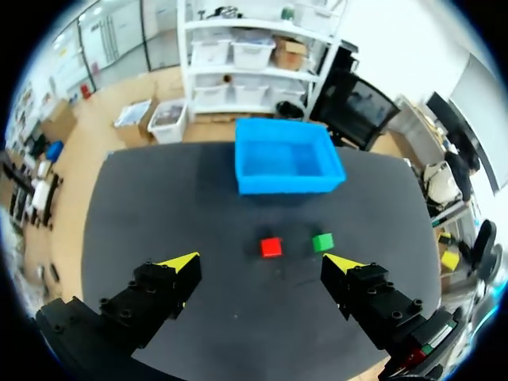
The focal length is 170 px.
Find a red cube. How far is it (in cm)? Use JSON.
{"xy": [271, 245], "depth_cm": 28.4}
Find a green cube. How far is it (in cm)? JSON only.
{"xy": [323, 241], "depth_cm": 30.2}
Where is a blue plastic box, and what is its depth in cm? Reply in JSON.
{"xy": [282, 156], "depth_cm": 41.2}
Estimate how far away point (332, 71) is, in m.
1.105
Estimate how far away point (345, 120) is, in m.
1.009
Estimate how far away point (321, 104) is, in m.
1.180
